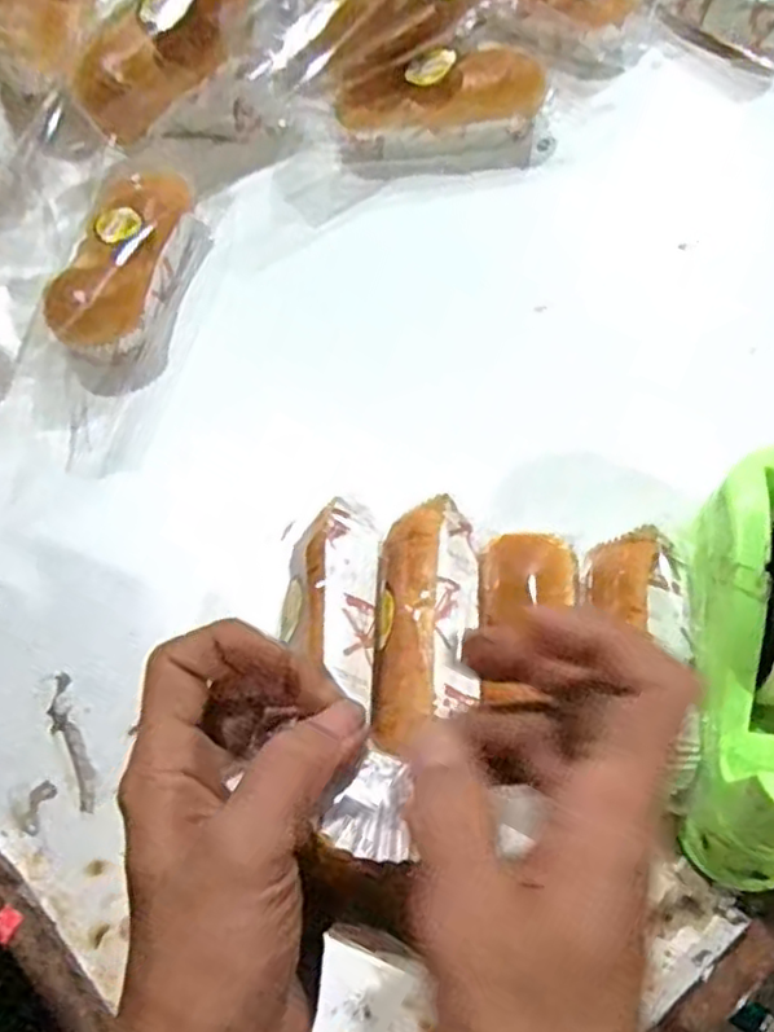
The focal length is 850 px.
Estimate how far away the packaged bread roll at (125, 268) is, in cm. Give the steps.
Edges: (169, 170), (87, 390)
Physical span ≈ 15.6 cm
Span in pixels = √((169 - 87)² + (390 - 170)²) = 235 px
Distance = focal length × physical span / span in pixels = 850 × 15.6 / 235 = 56.4 cm
